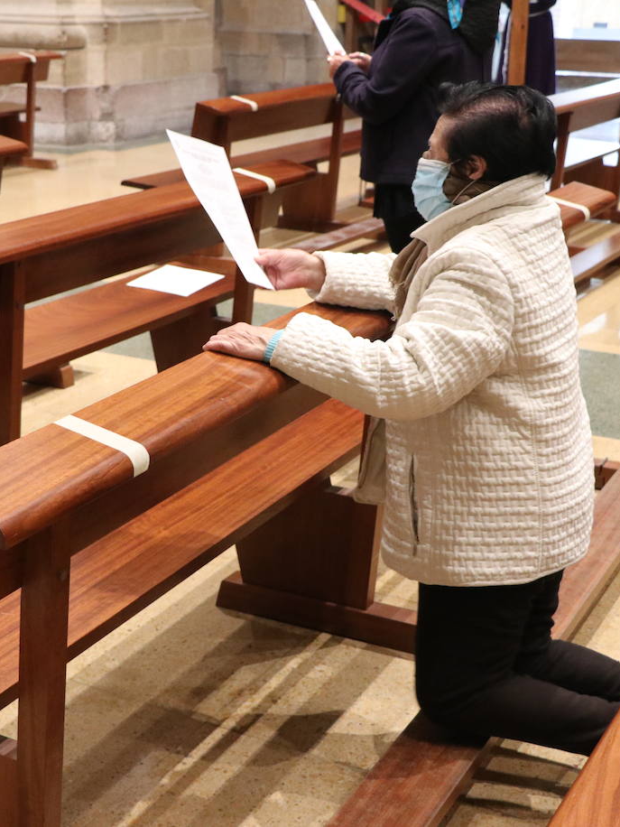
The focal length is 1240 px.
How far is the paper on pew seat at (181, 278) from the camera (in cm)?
388.1
